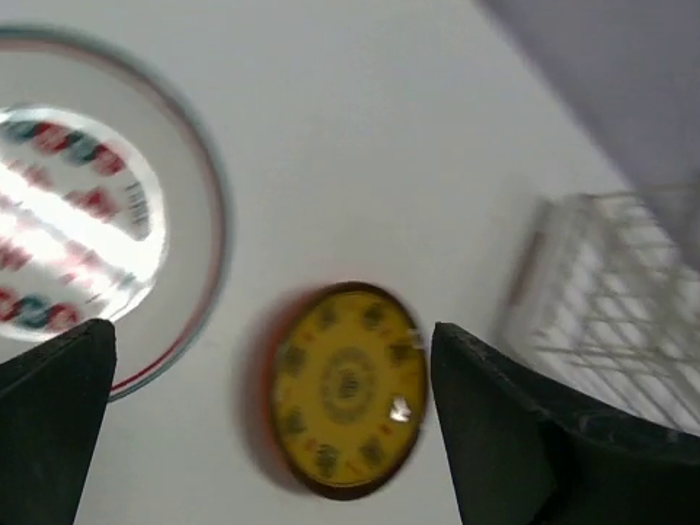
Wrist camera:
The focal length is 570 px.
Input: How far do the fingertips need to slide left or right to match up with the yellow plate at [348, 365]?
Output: About 46 mm right, I think.
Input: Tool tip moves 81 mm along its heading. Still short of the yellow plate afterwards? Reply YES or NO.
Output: YES
